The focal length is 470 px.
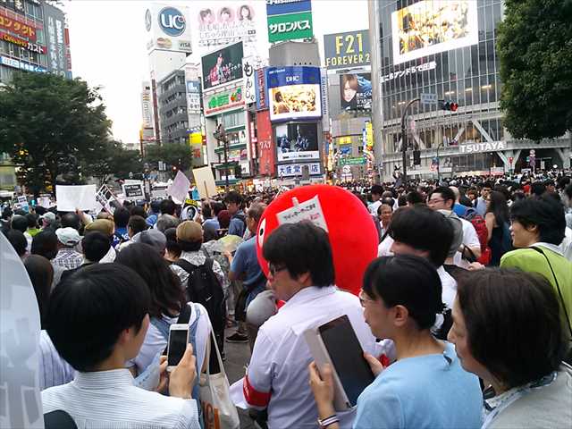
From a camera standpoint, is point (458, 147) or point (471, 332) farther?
point (458, 147)

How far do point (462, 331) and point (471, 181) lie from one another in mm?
24390

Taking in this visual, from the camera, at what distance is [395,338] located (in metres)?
1.91

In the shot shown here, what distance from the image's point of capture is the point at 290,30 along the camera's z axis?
79125 mm

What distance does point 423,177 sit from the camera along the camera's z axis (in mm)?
55562

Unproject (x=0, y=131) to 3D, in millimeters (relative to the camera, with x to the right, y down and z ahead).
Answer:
(-14985, -4338, 24781)

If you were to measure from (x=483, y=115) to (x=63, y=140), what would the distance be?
42.0 metres

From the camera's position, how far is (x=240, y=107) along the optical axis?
78438 mm

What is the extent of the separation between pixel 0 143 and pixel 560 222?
28.1m

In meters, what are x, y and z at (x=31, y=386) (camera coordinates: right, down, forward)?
(-0.64, 0.43, 1.18)

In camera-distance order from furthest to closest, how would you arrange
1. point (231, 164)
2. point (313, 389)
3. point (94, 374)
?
point (231, 164) → point (313, 389) → point (94, 374)

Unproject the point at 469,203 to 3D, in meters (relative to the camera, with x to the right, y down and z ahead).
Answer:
(3.23, -0.20, 8.30)

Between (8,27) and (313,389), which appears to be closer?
(313,389)

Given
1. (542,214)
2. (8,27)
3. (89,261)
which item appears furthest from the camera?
(8,27)

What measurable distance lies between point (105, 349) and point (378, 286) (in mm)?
1066

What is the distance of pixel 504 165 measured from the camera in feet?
162

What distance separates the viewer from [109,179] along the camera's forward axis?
1596 inches

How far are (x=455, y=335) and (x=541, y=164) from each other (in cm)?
5332

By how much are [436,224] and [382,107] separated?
201ft

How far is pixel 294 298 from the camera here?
2467mm

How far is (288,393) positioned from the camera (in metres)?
2.37

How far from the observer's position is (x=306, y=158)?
6956 cm

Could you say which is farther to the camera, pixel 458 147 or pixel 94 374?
pixel 458 147
